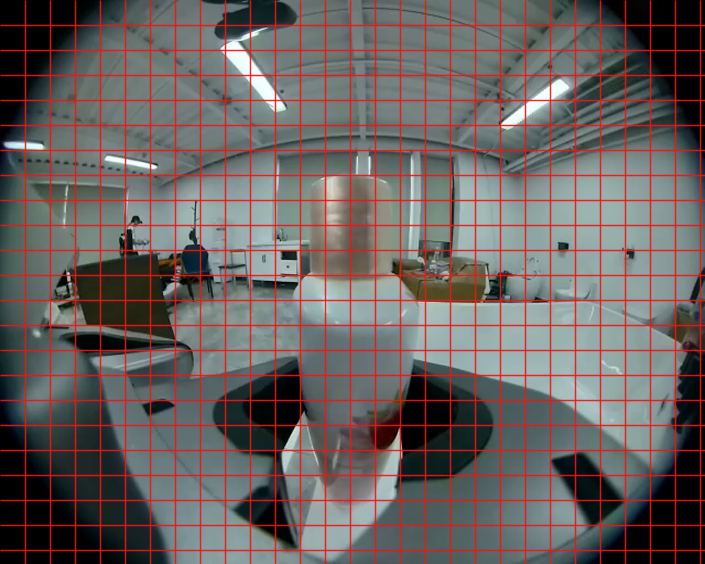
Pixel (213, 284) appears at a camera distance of 2.77 metres.
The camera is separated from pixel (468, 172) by 2.45 metres.
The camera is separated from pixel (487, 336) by 0.47 metres.
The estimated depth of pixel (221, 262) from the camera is 2.91 metres.
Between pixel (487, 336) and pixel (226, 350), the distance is 1.59 metres.
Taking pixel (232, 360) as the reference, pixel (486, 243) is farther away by 1.68 metres.
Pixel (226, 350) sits 1.05 metres from the camera.
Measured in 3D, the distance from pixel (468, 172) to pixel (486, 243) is 1.41 metres.
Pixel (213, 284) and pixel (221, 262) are 0.48 metres apart.
